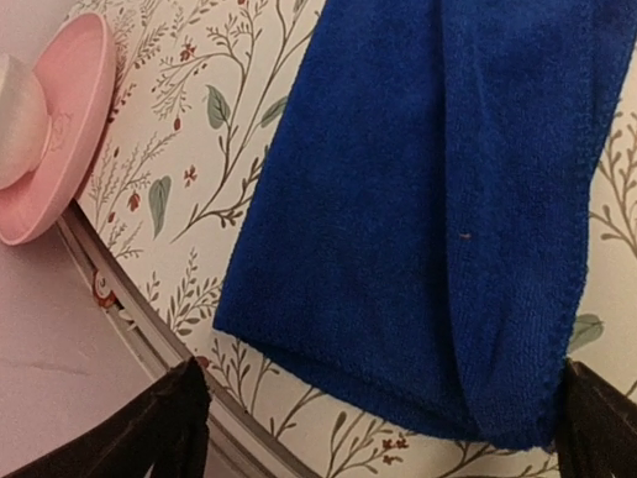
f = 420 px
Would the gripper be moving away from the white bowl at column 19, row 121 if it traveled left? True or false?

False

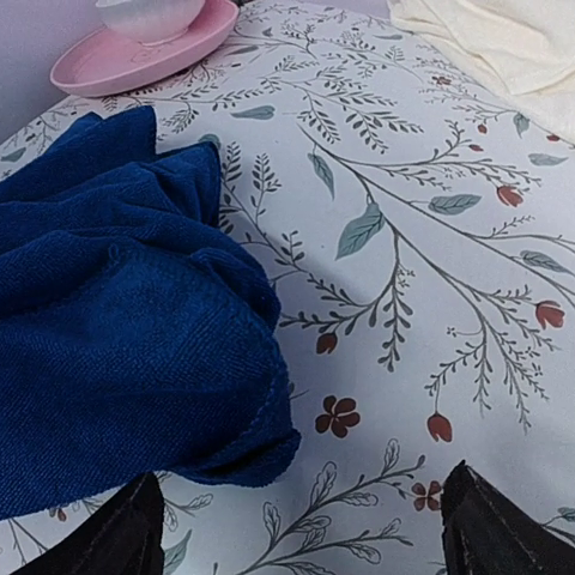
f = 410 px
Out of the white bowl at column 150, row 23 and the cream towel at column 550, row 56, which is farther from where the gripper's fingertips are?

The white bowl

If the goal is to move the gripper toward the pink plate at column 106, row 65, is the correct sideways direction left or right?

Left

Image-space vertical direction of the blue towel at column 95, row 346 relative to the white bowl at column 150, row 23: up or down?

Down

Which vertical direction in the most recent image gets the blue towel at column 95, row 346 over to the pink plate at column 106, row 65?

Up

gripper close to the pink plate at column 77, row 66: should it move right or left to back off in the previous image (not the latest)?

Right

